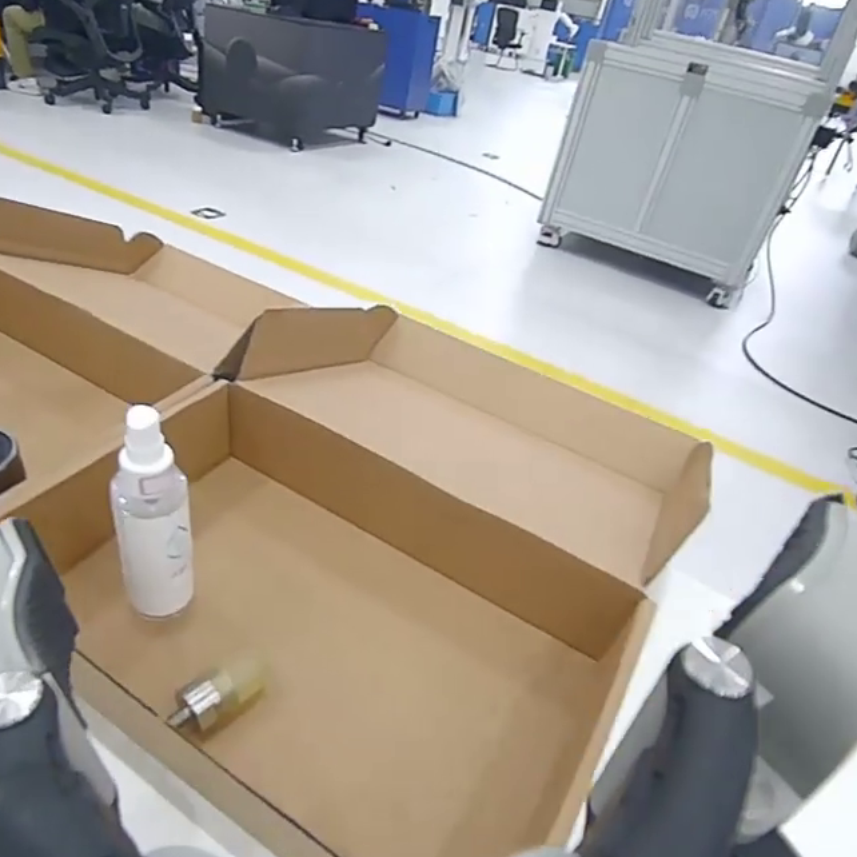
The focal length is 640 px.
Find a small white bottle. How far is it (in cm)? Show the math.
Position in the image: (148, 490)
Endpoints: (112, 514), (189, 509)
Apparent size = √((189 - 112)² + (514 - 509)²) = 77 px
True size ≈ 3.8 cm
Depth = focal length × true size / apparent size = 640 × 3.8 / 77 = 31.6 cm
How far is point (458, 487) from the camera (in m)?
0.41
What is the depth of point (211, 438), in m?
0.47
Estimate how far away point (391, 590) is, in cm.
42.4
